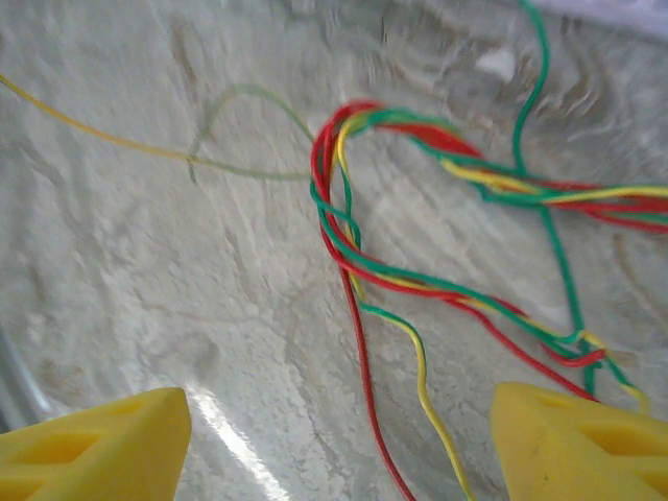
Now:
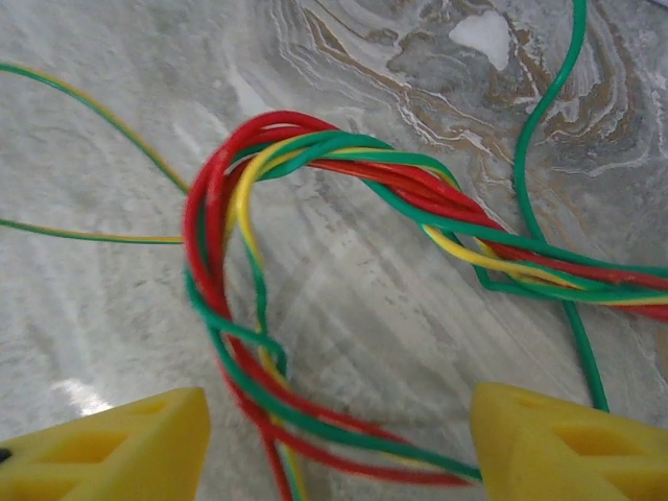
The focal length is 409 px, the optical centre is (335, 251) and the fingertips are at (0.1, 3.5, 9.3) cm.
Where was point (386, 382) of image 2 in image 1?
[422, 263]
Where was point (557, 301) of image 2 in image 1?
[536, 212]
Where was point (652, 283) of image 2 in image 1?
[586, 186]
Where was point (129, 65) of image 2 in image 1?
[286, 95]
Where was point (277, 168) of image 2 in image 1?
[359, 130]
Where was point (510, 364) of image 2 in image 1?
[504, 253]
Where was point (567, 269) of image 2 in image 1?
[532, 182]
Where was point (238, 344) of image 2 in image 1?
[333, 218]
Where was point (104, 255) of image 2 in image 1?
[266, 192]
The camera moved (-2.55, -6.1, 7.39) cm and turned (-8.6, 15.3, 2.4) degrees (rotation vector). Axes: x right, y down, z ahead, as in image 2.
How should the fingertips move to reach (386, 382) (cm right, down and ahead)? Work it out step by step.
Same point in image 1: (422, 263)
Lens distortion: small
Without the rotation = (422, 263) rotated by (8.6, -15.3, -2.4) degrees = (311, 200)
Disparity in y = 200 - 382 = -182 px
Pixels from centre = 200 - 251 = -51 px
Depth = (focal length × move down - pixels from centre × move ahead) / disparity = (409 × (-6.1) - (-51) × 7.39) / (-182) = (-2494.9 - (-376.89)) / (-182) = -2118.01 / (-182) = 11.6 cm
Right of the camera = (x - centre x) × depth / focal length = (386 - 335) × 11.6 / 409 = 1.4 cm
Down from the camera = (y - centre y) × depth / focal length = (382 - 251) × 11.6 / 409 = 3.7 cm
Offset = (right, down, depth) - fingertips = (1.4, 3.7, 11.6) - (0.1, 3.5, 9.3) = (1.3, 0.2, 2.3) cm
Would the fingertips close on that exact spot? no
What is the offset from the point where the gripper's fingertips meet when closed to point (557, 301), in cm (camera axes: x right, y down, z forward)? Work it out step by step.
Same point in image 1: (536, 212)
Lens distortion: small
Without the rotation = (536, 212) rotated by (8.6, -15.3, -2.4) degrees = (414, 149)
Disparity in y = 149 - 301 = -152 px
Pixels from centre = 149 - 251 = -102 px
Depth = (focal length × move down - pixels from centre × move ahead) / disparity = (409 × (-6.1) - (-102) × 7.39) / (-152) = (-2494.9 - (-753.78)) / (-152) = -1741.12 / (-152) = 11.5 cm
Right of the camera = (x - centre x) × depth / focal length = (557 - 335) × 11.5 / 409 = 6.2 cm
Down from the camera = (y - centre y) × depth / focal length = (301 - 251) × 11.5 / 409 = 1.4 cm
Offset = (right, down, depth) - fingertips = (6.2, 1.4, 11.5) - (0.1, 3.5, 9.3) = (6.1, -2.1, 2.2) cm
Would the fingertips close on that exact spot? no
